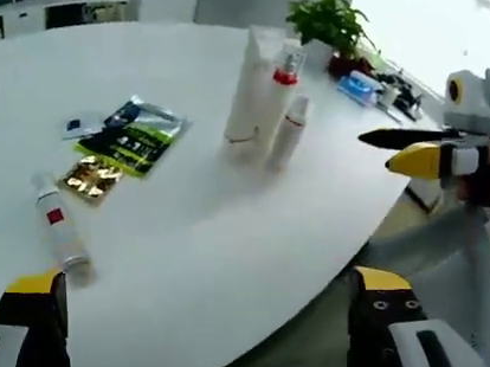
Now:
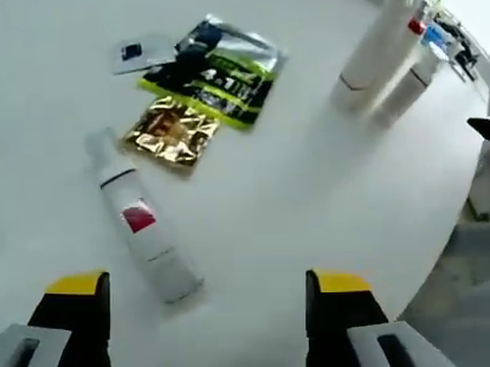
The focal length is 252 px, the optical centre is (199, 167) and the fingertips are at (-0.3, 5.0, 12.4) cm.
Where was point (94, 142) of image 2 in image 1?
[38, 178]
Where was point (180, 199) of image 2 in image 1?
[90, 218]
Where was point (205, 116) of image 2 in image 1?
[114, 168]
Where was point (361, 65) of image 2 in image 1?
[237, 121]
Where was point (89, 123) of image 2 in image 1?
[38, 169]
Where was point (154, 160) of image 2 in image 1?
[77, 194]
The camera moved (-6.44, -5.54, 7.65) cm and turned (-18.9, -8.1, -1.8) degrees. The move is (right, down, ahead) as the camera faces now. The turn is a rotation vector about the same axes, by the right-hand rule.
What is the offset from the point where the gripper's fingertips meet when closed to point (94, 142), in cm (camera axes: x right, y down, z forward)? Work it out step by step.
Match in image 1: (38, 178)
Lens distortion: significant, but it mostly cancels in the depth
Without the rotation = (38, 178) rotated by (18.9, 8.1, 1.8) degrees = (80, 91)
Shift in y = 91 - 142 = -51 px
Pixels from centre = 91 - 167 = -76 px
Depth = (focal length * move down - pixels from centre * move ahead) / shift = (252 * (-5.54) - (-76) * 7.65) / (-51) = (-1396.08 - (-581.4)) / (-51) = -814.68 / (-51) = 16.0 cm
Right of the camera: about -7.2 cm
Down from the camera: about -1.7 cm
From the fingertips = (right, down, depth) - fingertips = (-7.2, -1.7, 16.0) - (-0.3, 5.0, 12.4) = (-6.9, -6.7, 3.6) cm
Between the fingers? no
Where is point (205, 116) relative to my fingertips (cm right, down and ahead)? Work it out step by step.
Match in image 1: (114, 168)
Lens distortion: too large to triangulate
Estimated depth: about 21.3 cm
Right of the camera = (x - centre x) * depth / focal length = (205 - 199) * 21.3 / 252 = 0.5 cm
Down from the camera = (y - centre y) * depth / focal length = (116 - 167) * 21.3 / 252 = -4.3 cm
From the fingertips = (right, down, depth) - fingertips = (0.5, -4.3, 21.3) - (-0.3, 5.0, 12.4) = (0.8, -9.3, 8.9) cm
Between the fingers? no
